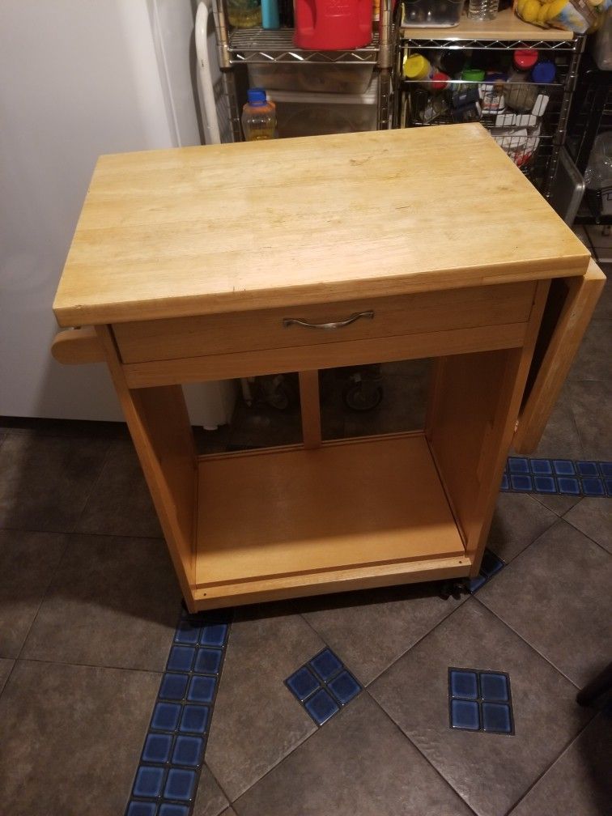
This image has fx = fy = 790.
### In the real world, how long is the wood table top?
about 0.650 m

### Which object, the lower wooden shelf located at (322, 520) or the wooden drawer, has more distance to the camera?
the lower wooden shelf

### What distance separates the wood table top from the camera?
about 1.077 m

